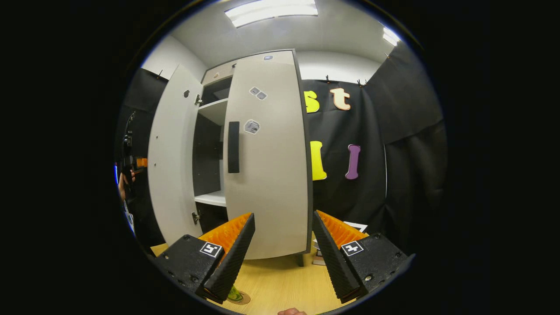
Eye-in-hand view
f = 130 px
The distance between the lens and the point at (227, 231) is 10.2 centimeters.
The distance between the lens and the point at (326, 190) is 83.1 centimeters.
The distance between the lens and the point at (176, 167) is 38.2 centimeters.
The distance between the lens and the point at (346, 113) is 79.3 centimeters.
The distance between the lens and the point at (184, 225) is 37.1 centimeters.
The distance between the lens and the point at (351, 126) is 80.8 centimeters.
